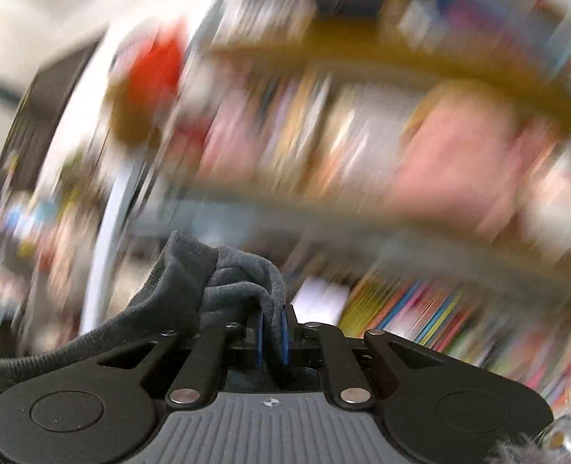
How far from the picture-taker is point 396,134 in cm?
35.5

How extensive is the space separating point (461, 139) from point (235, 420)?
0.375m

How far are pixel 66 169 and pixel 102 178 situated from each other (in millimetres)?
388

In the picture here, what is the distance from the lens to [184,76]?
463 millimetres

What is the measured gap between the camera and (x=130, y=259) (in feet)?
1.460

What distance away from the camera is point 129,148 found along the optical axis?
43.6cm

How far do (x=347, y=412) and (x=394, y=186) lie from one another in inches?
12.16

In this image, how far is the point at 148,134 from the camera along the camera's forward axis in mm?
436

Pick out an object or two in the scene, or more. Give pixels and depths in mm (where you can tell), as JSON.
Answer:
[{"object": "white curved bar", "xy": [112, 225], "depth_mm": 430}, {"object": "grey garment", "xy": [186, 287]}]

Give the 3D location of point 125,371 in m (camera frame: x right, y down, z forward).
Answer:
(-0.039, 0.034, 0.058)

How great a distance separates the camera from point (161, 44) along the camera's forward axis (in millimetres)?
403

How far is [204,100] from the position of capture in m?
0.461

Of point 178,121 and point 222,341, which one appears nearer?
point 222,341

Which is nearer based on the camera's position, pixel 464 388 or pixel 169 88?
pixel 464 388

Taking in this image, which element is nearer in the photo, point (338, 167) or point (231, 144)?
point (338, 167)

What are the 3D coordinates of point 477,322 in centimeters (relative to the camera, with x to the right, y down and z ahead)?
(26.0, 11.7, 31.4)

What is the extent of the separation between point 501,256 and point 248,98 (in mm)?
445

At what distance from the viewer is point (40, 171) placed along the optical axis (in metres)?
1.130
